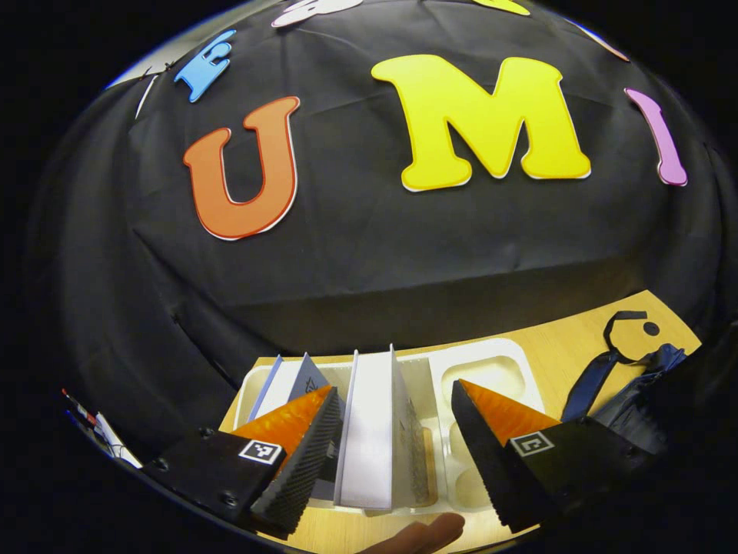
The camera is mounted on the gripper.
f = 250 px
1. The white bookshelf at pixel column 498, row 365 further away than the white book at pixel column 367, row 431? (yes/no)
Yes.
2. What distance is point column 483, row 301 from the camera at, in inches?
16.4
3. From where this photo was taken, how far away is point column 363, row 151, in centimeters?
33.6
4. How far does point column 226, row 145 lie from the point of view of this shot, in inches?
13.7
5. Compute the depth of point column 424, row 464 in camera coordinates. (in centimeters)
22.9
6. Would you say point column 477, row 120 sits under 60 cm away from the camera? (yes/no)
Yes.
